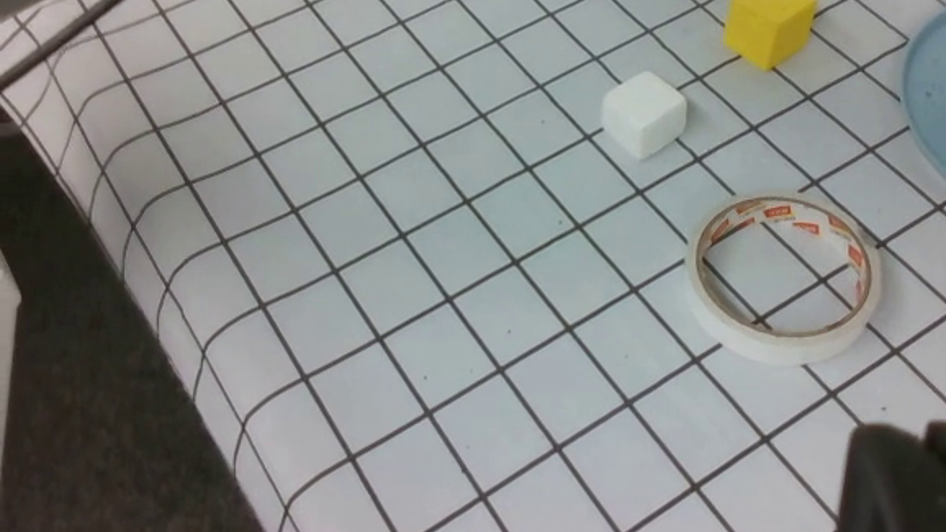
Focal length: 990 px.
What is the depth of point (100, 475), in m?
1.229
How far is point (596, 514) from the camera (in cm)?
42.6
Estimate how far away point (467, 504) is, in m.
0.431
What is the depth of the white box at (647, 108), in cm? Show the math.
Physical size ≈ 4.1 cm
Endpoints: (615, 141), (670, 86)
Apparent size = √((670 − 615)² + (141 − 86)²) = 78 px
Distance = focal length × physical size ÷ apparent size = 990 × 4.1 ÷ 78 = 52.0 cm
